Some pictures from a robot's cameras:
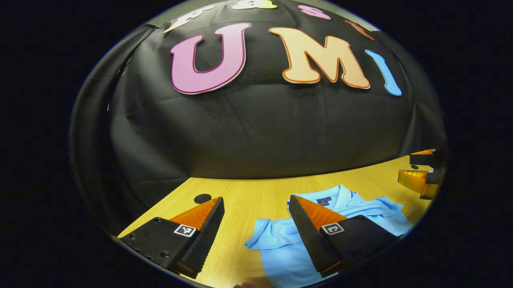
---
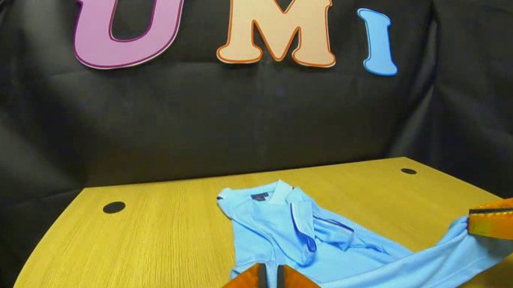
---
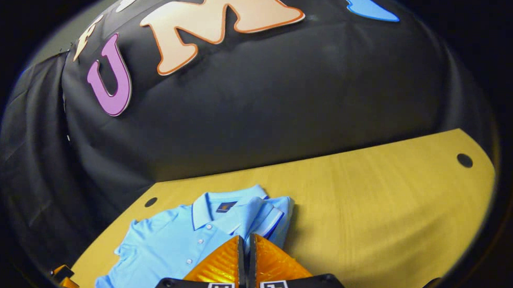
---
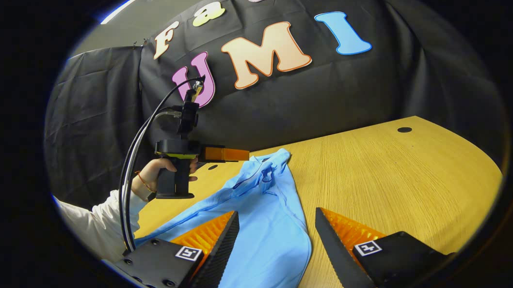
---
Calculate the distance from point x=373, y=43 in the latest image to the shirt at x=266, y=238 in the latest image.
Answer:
853mm
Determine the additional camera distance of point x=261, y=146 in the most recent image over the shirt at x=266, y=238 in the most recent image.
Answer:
549mm
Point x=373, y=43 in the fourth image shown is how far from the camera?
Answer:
389mm
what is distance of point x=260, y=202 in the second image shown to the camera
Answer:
454mm
